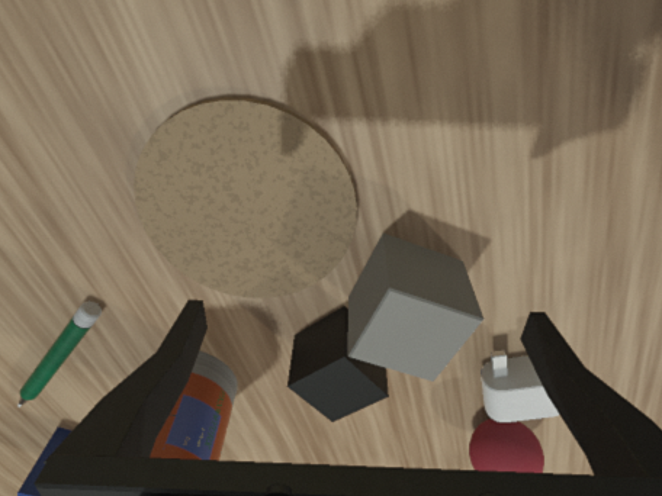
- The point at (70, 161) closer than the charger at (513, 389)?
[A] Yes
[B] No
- [A] Yes
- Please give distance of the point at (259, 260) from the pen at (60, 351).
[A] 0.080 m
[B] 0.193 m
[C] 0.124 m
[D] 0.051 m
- [C] 0.124 m
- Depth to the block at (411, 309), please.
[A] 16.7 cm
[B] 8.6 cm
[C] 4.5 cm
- [A] 16.7 cm
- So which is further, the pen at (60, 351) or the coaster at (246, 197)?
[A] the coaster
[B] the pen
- [B] the pen
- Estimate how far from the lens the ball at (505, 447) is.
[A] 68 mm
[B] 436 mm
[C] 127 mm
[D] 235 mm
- [D] 235 mm
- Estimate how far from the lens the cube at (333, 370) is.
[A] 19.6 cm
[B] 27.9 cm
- [A] 19.6 cm
